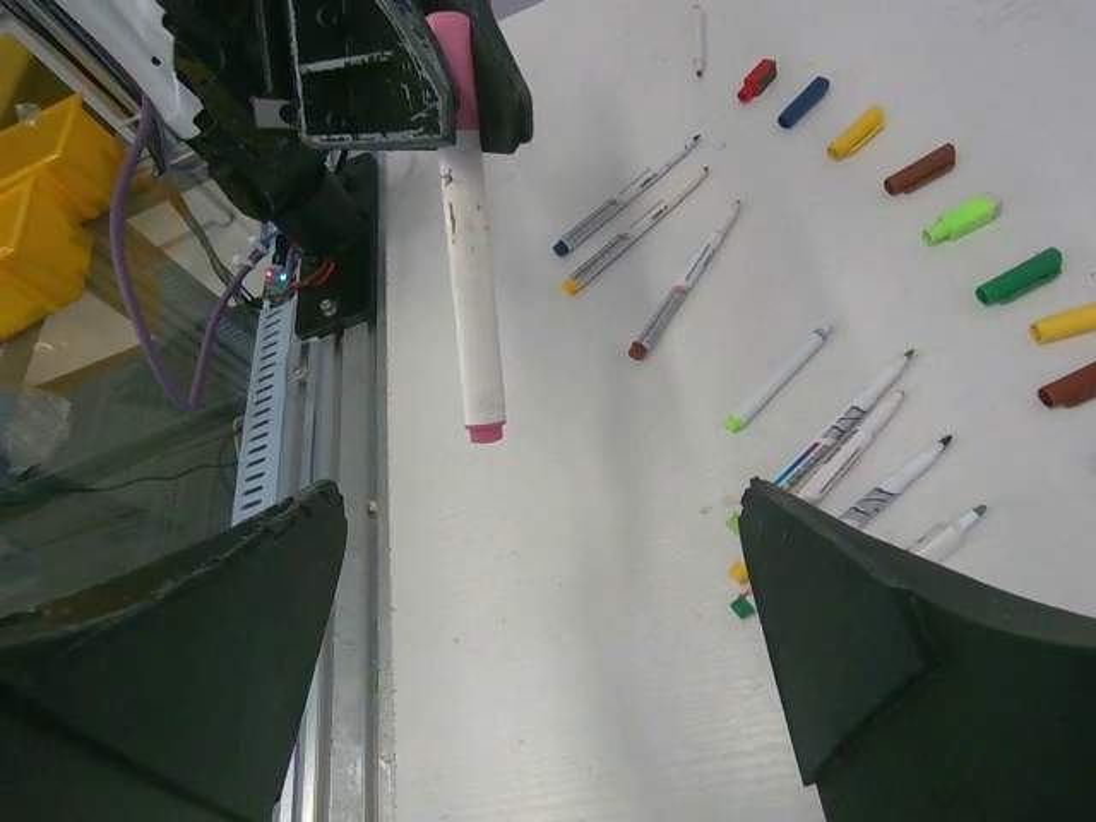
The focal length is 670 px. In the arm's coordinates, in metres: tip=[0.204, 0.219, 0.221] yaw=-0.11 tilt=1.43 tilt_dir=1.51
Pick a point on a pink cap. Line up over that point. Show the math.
Pink cap: pixel (451, 26)
Spot straight below the gripper: (694, 661)
Offset right in the image ≈ -0.012 m
Offset up in the image ≈ 0.123 m
Image right, in the arm's axes = (cos(yaw), sin(yaw)) = (cos(-0.11), sin(-0.11)) = (0.994, -0.110)
Image up, in the arm's axes = (-sin(yaw), cos(yaw)) = (0.110, 0.994)
Move = offset right × image right + offset up × image up = -0.012 × (0.994, -0.110) + 0.123 × (0.110, 0.994) = (0.002, 0.124) m
Goal = tip + move = (0.204, 0.219) + (0.002, 0.124) = (0.206, 0.343) m
Distance to move = √(0.002² + 0.124²) = 0.124 m
Lined up already (within 0.02 m)? 0.124 ≥ 0.02, so no
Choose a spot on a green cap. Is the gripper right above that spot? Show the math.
Green cap: pixel (1040, 269)
Spot straight below the gripper: (694, 661)
Offset right in the image ≈ 0.199 m
Offset up in the image ≈ 0.178 m
Image right, in the arm's axes = (cos(yaw), sin(yaw)) = (cos(-0.11), sin(-0.11)) = (0.994, -0.110)
Image up, in the arm's axes = (-sin(yaw), cos(yaw)) = (0.110, 0.994)
Move = offset right × image right + offset up × image up = 0.199 × (0.994, -0.110) + 0.178 × (0.110, 0.994) = (0.217, 0.155) m
Goal = tip + move = (0.204, 0.219) + (0.217, 0.155) = (0.421, 0.374) m
Distance to move = √(0.217² + 0.155²) = 0.267 m
Lined up (within 0.02 m)? 0.267 ≥ 0.02, so no
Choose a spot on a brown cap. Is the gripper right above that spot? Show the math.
Brown cap: pixel (937, 161)
Spot straight below the gripper: (694, 661)
Offset right in the image ≈ 0.176 m
Offset up in the image ≈ 0.269 m
Image right, in the arm's axes = (cos(yaw), sin(yaw)) = (cos(-0.11), sin(-0.11)) = (0.994, -0.110)
Image up, in the arm's axes = (-sin(yaw), cos(yaw)) = (0.110, 0.994)
Move = offset right × image right + offset up × image up = 0.176 × (0.994, -0.110) + 0.269 × (0.110, 0.994) = (0.205, 0.248) m
Goal = tip + move = (0.204, 0.219) + (0.205, 0.248) = (0.409, 0.467) m
Distance to move = √(0.205² + 0.248²) = 0.322 m
Lined up (within 0.02 m)? 0.322 ≥ 0.02, so no
